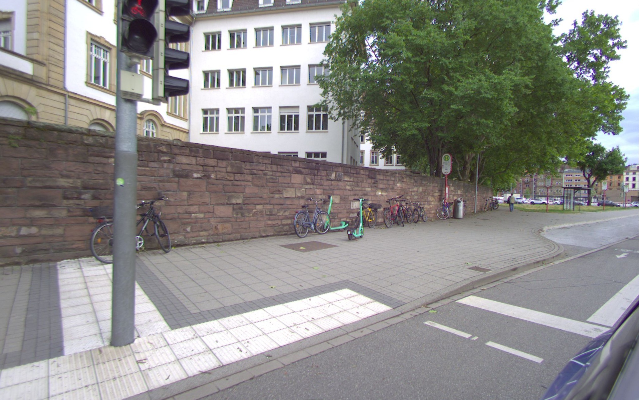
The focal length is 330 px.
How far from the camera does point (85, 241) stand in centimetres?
586

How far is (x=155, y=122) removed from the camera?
24.3 meters

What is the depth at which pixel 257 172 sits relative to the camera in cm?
879

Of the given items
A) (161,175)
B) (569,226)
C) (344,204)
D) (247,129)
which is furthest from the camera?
(247,129)

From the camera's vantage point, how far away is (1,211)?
5.19m

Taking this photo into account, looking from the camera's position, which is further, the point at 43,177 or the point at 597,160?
the point at 597,160

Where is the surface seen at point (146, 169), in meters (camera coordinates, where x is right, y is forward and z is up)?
(-3.43, 6.72, 0.51)

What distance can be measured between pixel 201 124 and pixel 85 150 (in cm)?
2331

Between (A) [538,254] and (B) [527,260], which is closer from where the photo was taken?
(B) [527,260]

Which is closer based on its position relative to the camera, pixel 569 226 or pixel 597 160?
pixel 569 226

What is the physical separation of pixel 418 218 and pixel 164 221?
497 inches

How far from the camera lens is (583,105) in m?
20.8

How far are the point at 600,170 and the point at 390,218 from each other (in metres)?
61.1

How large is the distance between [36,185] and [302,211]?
5.78 metres

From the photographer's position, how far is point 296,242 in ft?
27.5

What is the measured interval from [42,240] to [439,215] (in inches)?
649

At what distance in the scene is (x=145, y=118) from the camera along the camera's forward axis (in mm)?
23625

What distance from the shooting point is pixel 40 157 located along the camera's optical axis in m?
5.50

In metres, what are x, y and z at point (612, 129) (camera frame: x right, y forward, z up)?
(16.62, 18.44, 3.57)

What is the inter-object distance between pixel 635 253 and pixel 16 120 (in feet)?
49.3

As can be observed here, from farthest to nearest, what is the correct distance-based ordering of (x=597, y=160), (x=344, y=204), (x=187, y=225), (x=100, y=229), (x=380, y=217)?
(x=597, y=160) > (x=380, y=217) > (x=344, y=204) > (x=187, y=225) > (x=100, y=229)

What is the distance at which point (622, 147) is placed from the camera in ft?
174

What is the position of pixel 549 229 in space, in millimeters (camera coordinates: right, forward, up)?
(11545, 16282, -1569)
